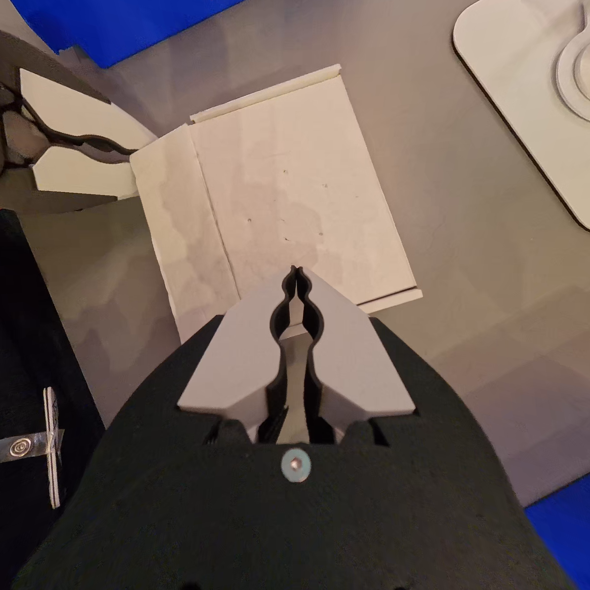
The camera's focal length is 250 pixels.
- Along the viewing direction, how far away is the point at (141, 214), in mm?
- 215mm
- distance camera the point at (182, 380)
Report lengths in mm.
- 71mm
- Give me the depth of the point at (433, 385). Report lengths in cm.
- 7.1cm
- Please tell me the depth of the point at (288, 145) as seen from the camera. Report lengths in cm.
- 15.5cm
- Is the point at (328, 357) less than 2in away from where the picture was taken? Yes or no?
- no
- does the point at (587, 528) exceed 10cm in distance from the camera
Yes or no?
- yes
